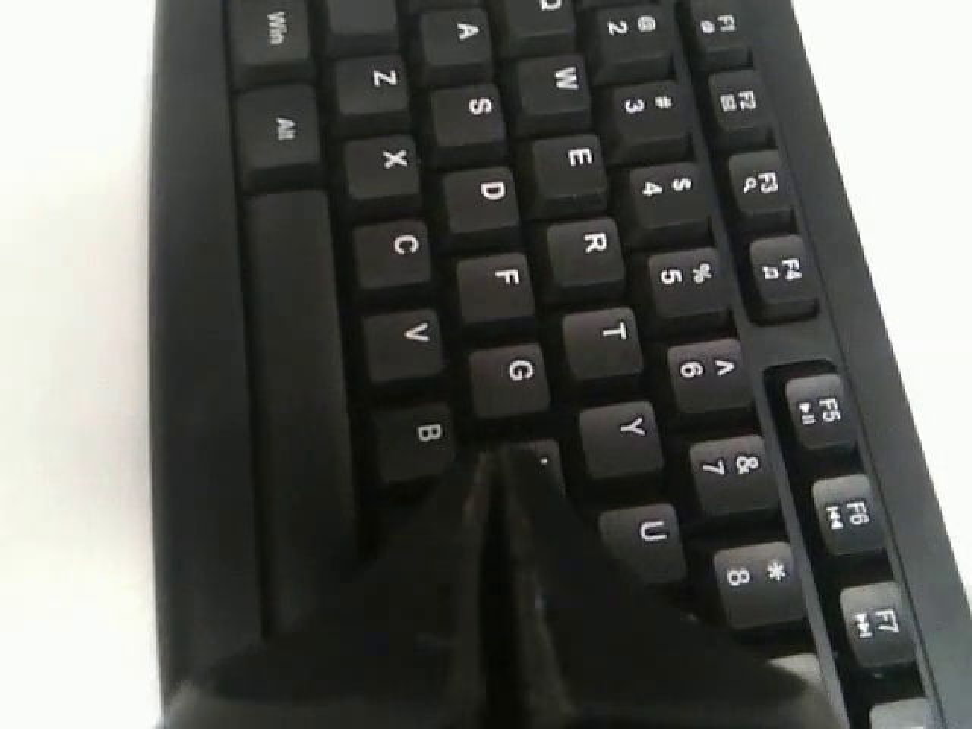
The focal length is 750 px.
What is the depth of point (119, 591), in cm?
14.8
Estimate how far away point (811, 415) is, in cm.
14.3
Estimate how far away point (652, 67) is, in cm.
16.3
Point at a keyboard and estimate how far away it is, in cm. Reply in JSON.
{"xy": [552, 227], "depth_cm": 15.2}
